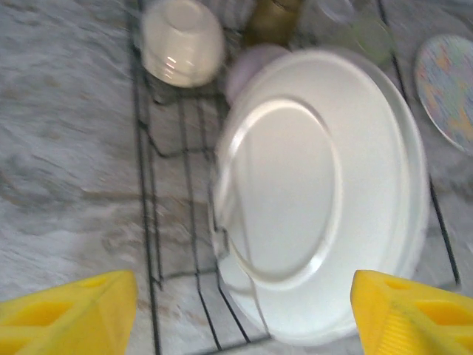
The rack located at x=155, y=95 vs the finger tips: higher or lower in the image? higher
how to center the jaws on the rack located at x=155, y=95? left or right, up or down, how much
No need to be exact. 121 mm left / 2 mm up
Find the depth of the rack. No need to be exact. 397 mm
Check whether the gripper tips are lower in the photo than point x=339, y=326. no
